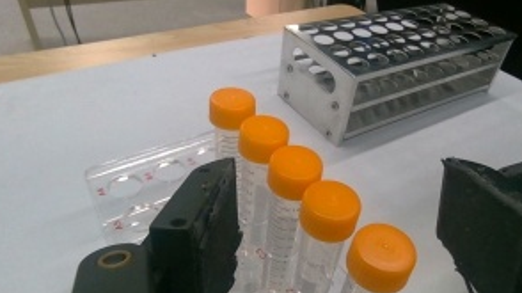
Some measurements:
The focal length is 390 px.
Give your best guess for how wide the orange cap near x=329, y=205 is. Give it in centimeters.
Close to 1.9 centimeters.
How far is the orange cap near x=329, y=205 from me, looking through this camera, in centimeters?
It's roughly 13.2 centimeters from the lens.
